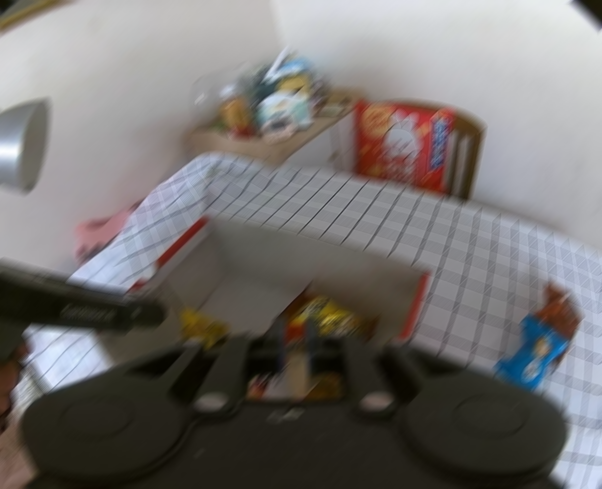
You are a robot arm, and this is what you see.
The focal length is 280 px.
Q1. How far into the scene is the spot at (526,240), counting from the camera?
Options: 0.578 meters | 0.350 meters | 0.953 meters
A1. 0.350 meters

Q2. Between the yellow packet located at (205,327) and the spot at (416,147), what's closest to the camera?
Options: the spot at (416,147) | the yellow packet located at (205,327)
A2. the yellow packet located at (205,327)

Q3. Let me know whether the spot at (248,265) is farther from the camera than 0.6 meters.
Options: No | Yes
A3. No

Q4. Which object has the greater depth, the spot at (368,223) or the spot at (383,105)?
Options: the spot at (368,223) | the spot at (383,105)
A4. the spot at (383,105)

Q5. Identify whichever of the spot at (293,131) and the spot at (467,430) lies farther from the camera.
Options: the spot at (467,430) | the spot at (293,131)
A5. the spot at (293,131)

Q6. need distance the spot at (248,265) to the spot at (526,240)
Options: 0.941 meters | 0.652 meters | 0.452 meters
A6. 0.452 meters

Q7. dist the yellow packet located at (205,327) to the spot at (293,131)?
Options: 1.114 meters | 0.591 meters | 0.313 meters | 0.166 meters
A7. 0.591 meters

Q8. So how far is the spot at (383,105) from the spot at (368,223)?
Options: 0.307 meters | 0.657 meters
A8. 0.657 meters

